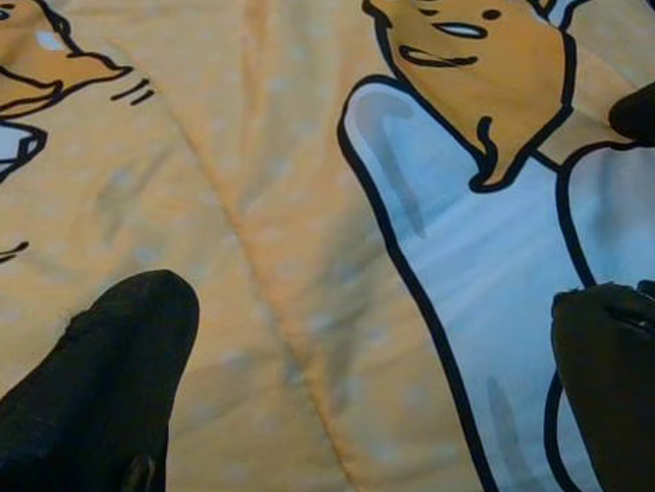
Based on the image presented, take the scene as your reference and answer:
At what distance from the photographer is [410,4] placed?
0.34 meters

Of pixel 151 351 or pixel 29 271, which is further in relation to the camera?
pixel 29 271

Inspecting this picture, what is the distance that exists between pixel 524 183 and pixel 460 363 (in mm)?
93

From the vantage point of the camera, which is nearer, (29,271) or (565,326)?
(565,326)

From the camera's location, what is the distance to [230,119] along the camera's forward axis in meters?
0.35

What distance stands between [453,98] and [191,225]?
157 mm

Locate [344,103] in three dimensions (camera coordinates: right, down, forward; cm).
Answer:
(0.9, -7.6, 30.7)

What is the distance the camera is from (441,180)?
281 mm

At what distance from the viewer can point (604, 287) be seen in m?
0.09

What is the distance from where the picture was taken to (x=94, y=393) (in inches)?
2.57

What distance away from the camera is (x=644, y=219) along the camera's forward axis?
0.27m

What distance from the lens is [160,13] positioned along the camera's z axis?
430 mm

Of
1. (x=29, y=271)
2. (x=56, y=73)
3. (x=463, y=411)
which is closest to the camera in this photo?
(x=463, y=411)

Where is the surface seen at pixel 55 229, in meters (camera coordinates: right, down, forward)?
(-0.148, -0.009, 0.309)

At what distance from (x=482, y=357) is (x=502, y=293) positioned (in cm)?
3.2

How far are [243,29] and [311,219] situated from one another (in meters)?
0.19

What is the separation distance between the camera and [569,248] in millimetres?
263

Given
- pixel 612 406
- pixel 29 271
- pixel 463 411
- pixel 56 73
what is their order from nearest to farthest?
pixel 612 406, pixel 463 411, pixel 29 271, pixel 56 73

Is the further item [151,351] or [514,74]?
[514,74]

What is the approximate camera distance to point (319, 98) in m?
0.33

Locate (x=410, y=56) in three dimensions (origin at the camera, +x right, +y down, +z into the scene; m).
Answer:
(0.046, -0.104, 0.316)

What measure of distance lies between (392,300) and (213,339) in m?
0.09

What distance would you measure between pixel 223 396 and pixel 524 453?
5.54 inches
